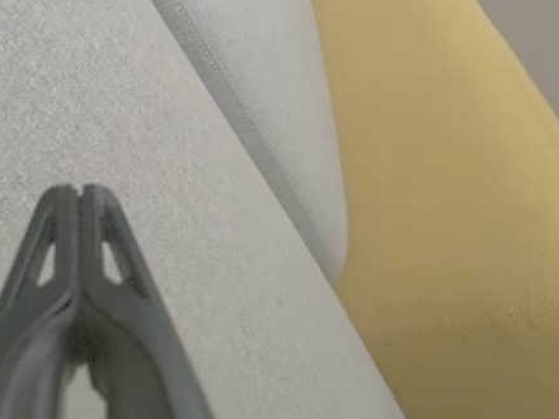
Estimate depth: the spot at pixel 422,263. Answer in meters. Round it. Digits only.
0.97
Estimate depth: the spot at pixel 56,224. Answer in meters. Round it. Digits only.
0.09
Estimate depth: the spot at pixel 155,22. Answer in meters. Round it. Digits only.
0.41
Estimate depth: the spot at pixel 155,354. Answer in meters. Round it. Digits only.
0.07
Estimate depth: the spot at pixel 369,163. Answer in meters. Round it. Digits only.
1.16
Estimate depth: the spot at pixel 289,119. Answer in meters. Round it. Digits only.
0.80
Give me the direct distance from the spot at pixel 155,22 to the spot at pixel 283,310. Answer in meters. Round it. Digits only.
0.21
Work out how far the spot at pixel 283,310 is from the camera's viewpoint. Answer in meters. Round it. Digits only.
0.41
